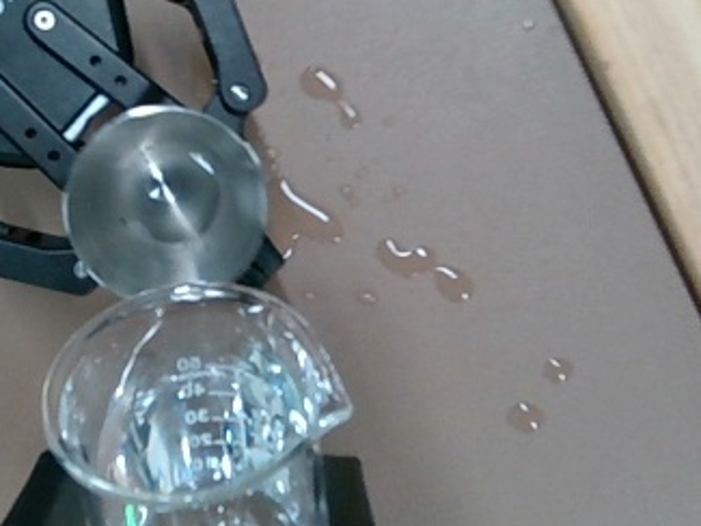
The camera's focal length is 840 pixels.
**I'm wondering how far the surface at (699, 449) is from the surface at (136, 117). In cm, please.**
roughly 25.6 centimetres

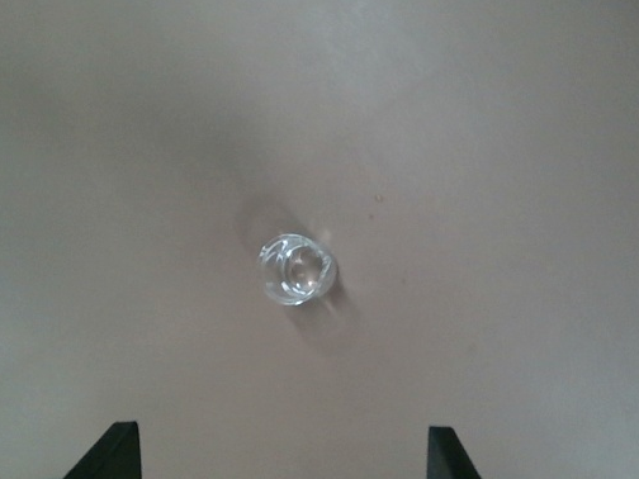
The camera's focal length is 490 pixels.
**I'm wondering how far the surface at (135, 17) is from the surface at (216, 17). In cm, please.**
roughly 7.8 centimetres

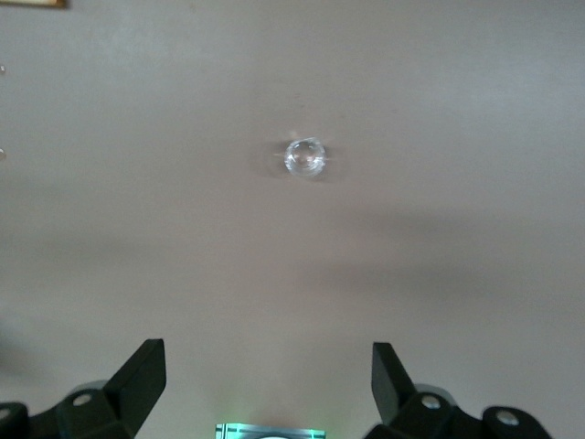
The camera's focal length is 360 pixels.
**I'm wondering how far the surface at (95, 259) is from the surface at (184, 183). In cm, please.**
roughly 18.3 centimetres

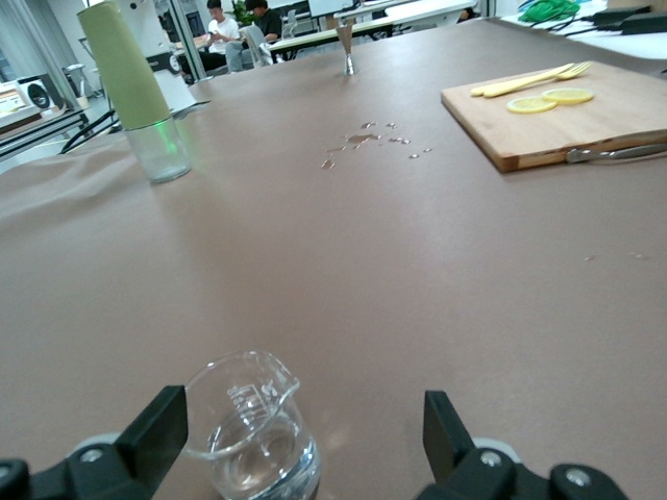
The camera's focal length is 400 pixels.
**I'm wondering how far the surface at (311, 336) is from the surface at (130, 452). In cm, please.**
roughly 15.0 centimetres

